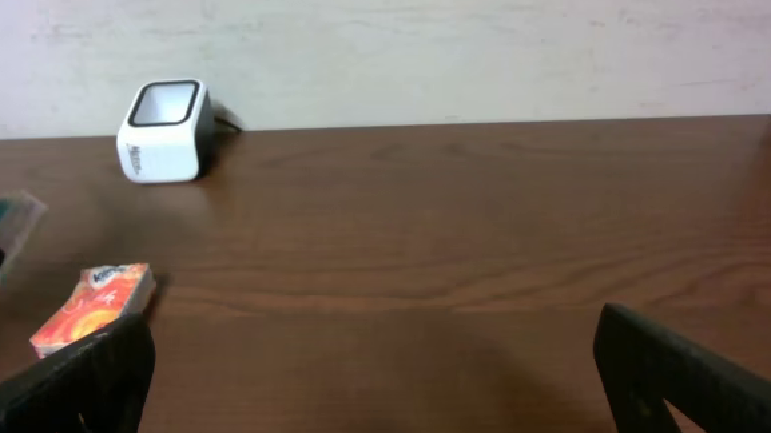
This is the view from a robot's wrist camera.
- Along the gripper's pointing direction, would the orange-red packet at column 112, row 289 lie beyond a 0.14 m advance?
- yep
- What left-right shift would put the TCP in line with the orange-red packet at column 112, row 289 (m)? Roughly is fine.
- left by 0.18 m
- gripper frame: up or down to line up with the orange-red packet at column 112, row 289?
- down
